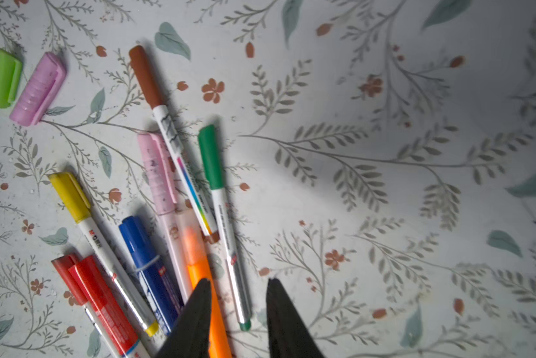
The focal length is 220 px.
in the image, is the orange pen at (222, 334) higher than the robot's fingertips no
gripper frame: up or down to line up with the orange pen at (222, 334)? down
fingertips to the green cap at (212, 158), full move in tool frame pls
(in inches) left: 0.7 inches, up: 0.9 inches, forward: 3.0 inches
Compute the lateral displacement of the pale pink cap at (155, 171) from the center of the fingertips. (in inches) left: 2.3 inches
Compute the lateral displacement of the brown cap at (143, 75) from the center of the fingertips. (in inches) left: 2.6 inches
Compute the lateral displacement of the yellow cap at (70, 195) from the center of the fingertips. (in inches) left: 5.1 inches
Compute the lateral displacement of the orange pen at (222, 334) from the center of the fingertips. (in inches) left: 0.5 inches
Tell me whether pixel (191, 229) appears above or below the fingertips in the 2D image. above
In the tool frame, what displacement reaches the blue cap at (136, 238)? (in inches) left: 2.9 inches, down: 1.1 inches, forward: 2.4 inches
